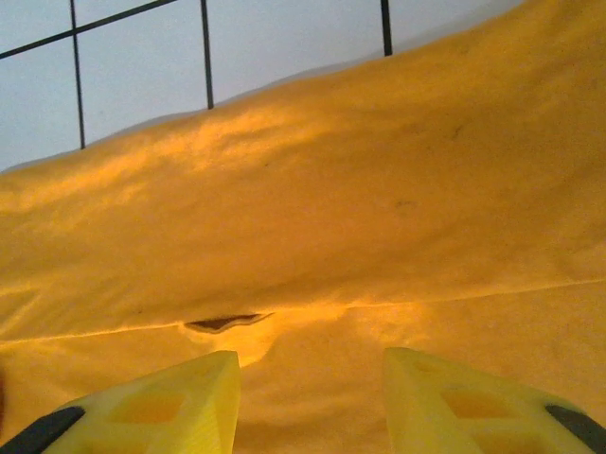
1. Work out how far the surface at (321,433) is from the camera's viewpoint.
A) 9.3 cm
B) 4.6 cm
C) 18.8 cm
C) 18.8 cm
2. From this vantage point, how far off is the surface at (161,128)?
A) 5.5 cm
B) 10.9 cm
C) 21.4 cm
C) 21.4 cm
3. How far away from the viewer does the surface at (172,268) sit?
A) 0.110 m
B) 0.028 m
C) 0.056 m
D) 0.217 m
D) 0.217 m
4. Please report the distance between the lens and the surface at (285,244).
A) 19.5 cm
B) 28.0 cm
A) 19.5 cm
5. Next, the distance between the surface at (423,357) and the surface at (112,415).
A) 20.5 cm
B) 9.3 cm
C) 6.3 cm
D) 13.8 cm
C) 6.3 cm
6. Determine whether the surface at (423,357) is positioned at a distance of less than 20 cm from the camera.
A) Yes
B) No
A) Yes
